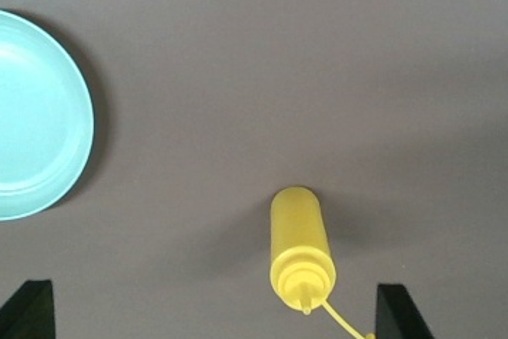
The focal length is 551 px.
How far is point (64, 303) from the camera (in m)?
0.558
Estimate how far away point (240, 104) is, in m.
0.512
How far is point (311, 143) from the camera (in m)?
0.519
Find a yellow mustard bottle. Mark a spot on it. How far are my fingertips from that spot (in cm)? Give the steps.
Where the fingertips would meet: at (220, 295), depth ≈ 16.4 cm
Yellow mustard bottle: at (301, 247), depth ≈ 40.5 cm
Ahead = object depth - fingertip depth = 40.5 - 16.4 = 24.1 cm
Right of the fingertips ≈ 4.4 cm
Down from the fingertips ≈ 5.2 cm
Total distance = √(ahead² + right² + down²) = √(24.1² + 4.4² + 5.2²) = 25.0 cm
